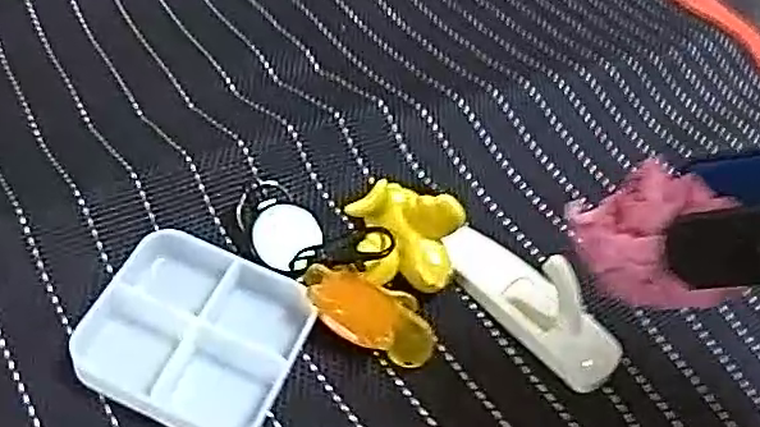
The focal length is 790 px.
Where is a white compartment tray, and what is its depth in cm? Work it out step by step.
Pixel: (192, 338)
Edges: (101, 292), (284, 380)
Span in the image = √((284 − 101)² + (380 − 292)²) = 203 px
Real span ≈ 5.8 cm
Distance from the camera = focal length × real span ÷ span in the image = 790 × 5.8 ÷ 203 = 22.6 cm
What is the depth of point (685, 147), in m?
0.33
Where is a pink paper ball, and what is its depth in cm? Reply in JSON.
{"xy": [627, 235], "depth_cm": 17.8}
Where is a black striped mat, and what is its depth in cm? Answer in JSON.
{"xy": [134, 114], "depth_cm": 29.4}
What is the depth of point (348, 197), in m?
0.28
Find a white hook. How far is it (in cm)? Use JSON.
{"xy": [538, 299], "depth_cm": 24.5}
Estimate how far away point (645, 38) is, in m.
0.39
